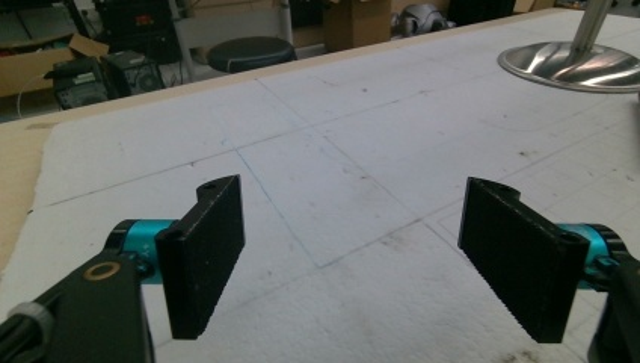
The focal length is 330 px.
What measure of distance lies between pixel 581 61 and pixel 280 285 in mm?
388

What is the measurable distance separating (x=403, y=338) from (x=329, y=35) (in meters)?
2.520

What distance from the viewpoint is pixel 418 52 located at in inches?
16.42

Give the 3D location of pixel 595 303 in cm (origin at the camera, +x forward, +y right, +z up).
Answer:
(12.9, 10.9, -4.8)

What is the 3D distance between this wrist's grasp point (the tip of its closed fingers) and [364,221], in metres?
0.073

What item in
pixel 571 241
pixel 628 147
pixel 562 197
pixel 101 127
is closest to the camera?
pixel 571 241

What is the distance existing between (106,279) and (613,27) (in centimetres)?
67.3

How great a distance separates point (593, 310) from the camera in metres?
0.131

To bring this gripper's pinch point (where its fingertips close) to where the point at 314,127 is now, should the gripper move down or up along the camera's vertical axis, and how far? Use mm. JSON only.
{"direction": "up", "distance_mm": 52}

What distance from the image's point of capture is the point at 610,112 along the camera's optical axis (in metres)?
0.271

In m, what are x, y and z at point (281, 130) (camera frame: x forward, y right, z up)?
(0.269, -0.032, 0.042)

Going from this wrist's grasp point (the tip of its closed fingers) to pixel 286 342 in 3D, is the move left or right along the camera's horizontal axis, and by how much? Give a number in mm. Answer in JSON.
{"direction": "left", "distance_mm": 23}

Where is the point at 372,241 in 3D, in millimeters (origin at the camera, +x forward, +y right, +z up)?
(172, 27, -31)

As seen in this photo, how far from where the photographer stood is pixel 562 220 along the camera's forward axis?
177mm

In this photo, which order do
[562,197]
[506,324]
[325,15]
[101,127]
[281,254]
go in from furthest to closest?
1. [325,15]
2. [101,127]
3. [562,197]
4. [281,254]
5. [506,324]

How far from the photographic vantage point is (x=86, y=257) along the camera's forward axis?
170 mm

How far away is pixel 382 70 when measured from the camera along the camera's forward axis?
37.0 centimetres

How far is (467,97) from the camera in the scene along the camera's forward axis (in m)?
0.304

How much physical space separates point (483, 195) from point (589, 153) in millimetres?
195

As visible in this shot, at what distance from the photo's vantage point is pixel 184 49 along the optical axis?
1.711m

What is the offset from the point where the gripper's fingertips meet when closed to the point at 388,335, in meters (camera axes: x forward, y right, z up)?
(0.019, 0.018, -0.055)

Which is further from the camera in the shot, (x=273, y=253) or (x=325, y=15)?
(x=325, y=15)

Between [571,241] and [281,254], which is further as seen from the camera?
[281,254]

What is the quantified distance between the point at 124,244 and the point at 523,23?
2.054 ft

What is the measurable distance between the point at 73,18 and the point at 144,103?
7.235ft

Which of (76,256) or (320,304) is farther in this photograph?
(76,256)

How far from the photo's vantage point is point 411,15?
233.1 cm
